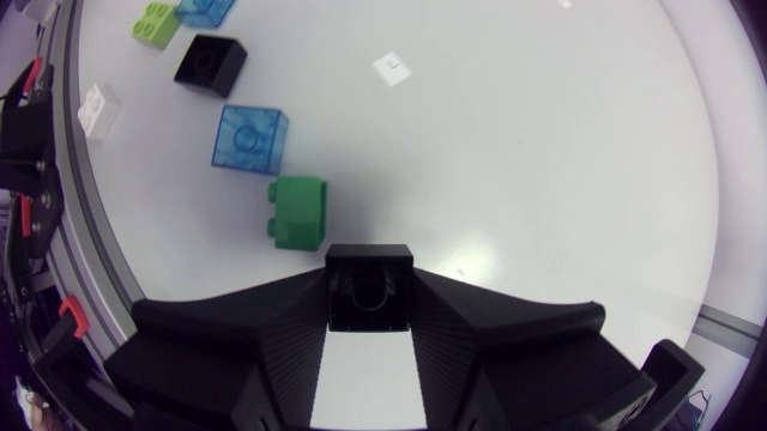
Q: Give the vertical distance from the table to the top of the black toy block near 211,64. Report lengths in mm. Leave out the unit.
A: 24
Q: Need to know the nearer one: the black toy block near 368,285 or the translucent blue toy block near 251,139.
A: black toy block
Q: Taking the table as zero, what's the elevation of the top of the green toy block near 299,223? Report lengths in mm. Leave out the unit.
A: 32
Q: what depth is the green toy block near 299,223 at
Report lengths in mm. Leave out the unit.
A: 110
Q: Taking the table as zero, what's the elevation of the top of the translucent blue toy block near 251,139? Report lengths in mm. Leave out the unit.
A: 22
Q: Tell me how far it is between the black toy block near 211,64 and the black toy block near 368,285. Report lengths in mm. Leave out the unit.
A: 135
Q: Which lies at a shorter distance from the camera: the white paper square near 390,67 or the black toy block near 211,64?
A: black toy block
